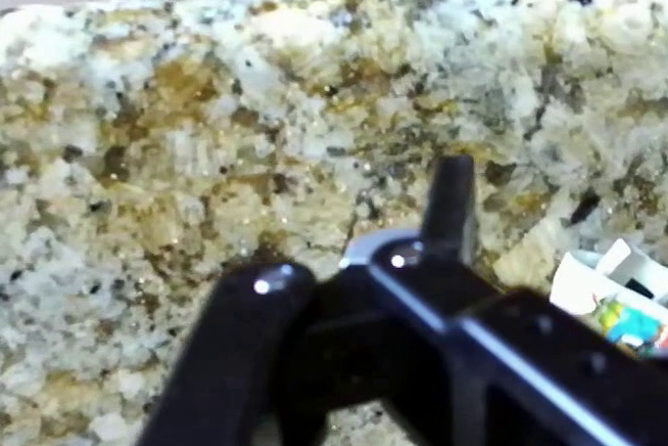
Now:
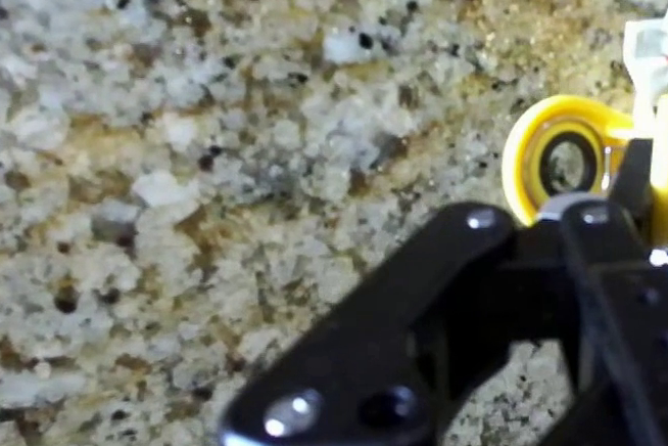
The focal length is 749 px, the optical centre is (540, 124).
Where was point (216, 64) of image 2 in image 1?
[161, 334]
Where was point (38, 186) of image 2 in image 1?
[17, 423]
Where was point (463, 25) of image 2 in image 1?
hidden
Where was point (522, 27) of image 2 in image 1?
hidden
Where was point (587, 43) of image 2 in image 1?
hidden
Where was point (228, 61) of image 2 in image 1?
[171, 331]
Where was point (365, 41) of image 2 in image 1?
hidden
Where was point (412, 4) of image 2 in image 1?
hidden
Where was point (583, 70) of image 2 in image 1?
hidden
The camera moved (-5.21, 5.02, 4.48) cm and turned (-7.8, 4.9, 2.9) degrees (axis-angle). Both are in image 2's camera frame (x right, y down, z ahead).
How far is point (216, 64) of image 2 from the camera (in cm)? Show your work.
Match in image 1: (161, 334)
Lens distortion: small
With the camera's turn undone = (161, 334) rotated by (7.8, -4.9, -2.9) degrees = (99, 255)
Disparity in y = 255 - 64 = 191 px
Pixels from centre = 255 - 124 = 131 px
Depth = (focal length * move down - pixels from centre * move ahead) / disparity = (749 * 5.02 - 131 * 4.48) / 191 = (3759.98 - 586.88) / 191 = 3173.1 / 191 = 16.6 cm
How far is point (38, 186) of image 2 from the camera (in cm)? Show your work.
Match in image 1: (17, 423)
Lens distortion: small
With the camera's turn undone = (17, 423) rotated by (7.8, -4.9, -2.9) degrees = (-42, 353)
Disparity in y = 353 - 186 = 167 px
Pixels from centre = 353 - 124 = 229 px
Depth = (focal length * move down - pixels from centre * move ahead) / disparity = (749 * 5.02 - 229 * 4.48) / 167 = (3759.98 - 1025.92) / 167 = 2734.06 / 167 = 16.4 cm
